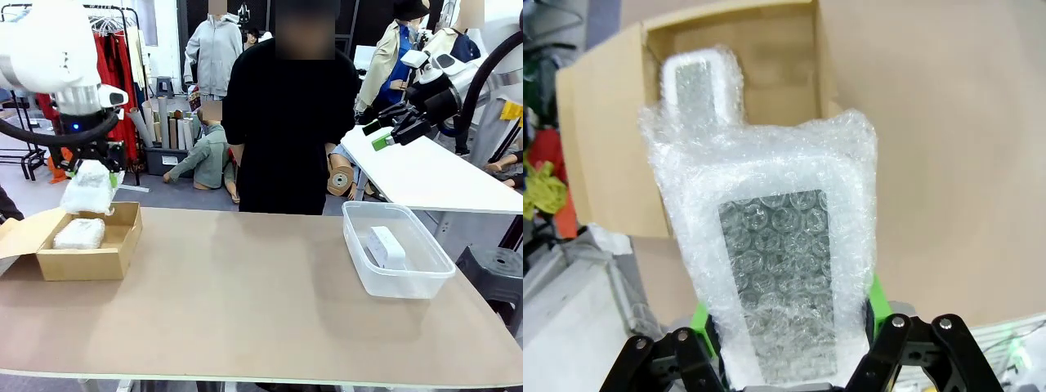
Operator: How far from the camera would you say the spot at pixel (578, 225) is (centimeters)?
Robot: roughly 135.1 cm
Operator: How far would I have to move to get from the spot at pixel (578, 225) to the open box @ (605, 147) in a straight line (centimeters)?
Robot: roughly 140.3 cm
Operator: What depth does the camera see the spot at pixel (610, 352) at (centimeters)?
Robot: roughly 137.8 cm
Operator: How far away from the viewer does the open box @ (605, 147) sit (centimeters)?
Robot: roughly 31.3 cm
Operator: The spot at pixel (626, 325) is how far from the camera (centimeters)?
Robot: roughly 156.8 cm
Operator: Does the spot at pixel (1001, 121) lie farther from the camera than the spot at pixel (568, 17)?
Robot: no
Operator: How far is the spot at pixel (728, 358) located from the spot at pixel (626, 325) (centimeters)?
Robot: roughly 188.6 cm
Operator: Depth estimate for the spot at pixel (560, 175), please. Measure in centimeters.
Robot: roughly 111.5 cm
